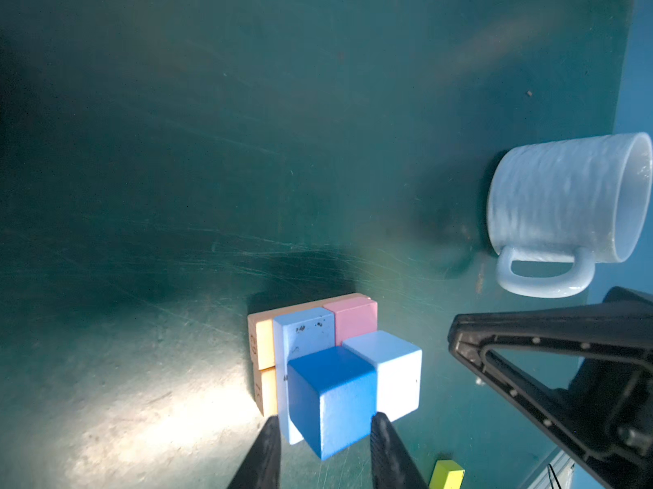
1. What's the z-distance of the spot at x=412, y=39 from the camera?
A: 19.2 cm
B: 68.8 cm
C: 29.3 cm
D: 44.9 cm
A
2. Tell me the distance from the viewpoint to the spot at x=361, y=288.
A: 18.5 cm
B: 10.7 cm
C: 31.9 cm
A
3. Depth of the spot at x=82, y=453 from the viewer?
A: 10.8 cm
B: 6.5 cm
A
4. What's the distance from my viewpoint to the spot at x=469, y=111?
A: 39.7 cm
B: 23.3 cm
B
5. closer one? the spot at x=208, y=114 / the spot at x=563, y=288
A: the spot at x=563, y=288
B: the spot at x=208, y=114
B
